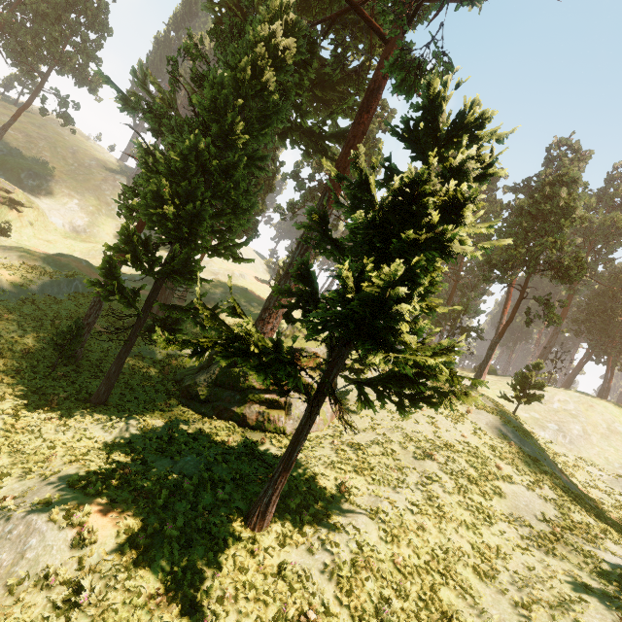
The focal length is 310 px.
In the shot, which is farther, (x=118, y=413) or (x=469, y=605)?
(x=118, y=413)

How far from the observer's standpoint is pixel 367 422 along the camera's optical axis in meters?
19.5

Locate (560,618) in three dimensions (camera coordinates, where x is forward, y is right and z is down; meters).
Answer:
(9.75, 7.82, 9.64)

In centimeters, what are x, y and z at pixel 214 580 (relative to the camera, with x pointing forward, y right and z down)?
(859, -267, 745)

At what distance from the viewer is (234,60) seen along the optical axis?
53.2ft

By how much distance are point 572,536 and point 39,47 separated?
75.8m

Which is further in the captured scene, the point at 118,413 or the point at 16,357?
the point at 16,357

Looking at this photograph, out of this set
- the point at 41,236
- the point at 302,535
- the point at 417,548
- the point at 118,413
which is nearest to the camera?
the point at 302,535

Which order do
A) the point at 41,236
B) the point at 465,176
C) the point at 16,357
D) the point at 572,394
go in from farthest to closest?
the point at 41,236
the point at 572,394
the point at 16,357
the point at 465,176

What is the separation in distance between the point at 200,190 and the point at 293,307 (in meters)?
8.09

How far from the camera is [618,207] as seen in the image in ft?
173

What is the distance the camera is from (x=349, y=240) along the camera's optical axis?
8.68 meters

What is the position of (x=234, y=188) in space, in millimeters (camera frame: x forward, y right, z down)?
(16703, -4097, -6603)

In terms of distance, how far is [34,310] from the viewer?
82.3 ft

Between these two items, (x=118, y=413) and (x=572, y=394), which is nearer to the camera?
(x=118, y=413)

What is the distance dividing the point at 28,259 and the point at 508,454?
4227cm

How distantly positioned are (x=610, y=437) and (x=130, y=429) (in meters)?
42.0

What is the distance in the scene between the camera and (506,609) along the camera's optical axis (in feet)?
32.9

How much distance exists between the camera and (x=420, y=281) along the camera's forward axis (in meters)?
7.09

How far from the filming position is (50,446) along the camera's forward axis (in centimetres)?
1325

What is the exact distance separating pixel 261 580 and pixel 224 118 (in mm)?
18937

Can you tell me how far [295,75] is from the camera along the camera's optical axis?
928 inches

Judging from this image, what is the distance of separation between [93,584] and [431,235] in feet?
39.4
